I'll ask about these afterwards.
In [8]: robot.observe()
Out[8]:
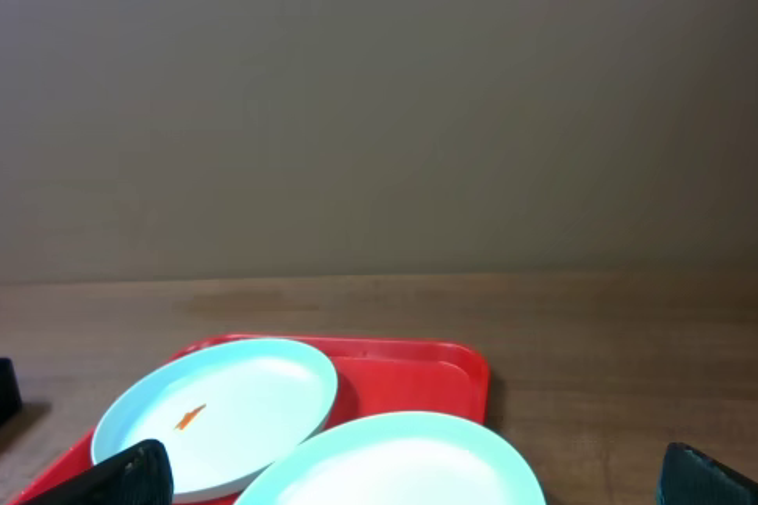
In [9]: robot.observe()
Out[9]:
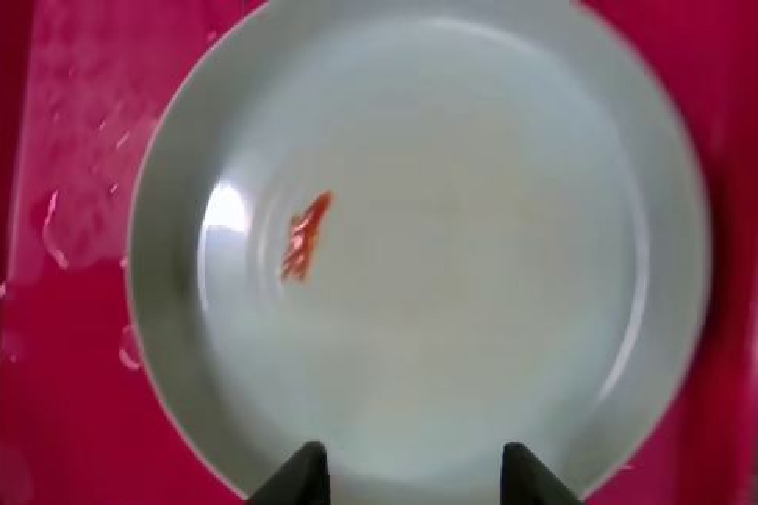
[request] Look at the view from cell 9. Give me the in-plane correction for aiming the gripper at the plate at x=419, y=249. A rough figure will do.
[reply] I'd say 0 cm right and 1 cm up.
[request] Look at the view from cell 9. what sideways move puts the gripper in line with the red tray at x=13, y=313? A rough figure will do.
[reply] Best guess: 17 cm left.
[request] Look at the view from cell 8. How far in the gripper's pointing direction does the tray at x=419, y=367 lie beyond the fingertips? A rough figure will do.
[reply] Close to 30 cm.
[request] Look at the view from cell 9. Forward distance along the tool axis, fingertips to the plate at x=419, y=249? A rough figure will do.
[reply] Approx. 9 cm.
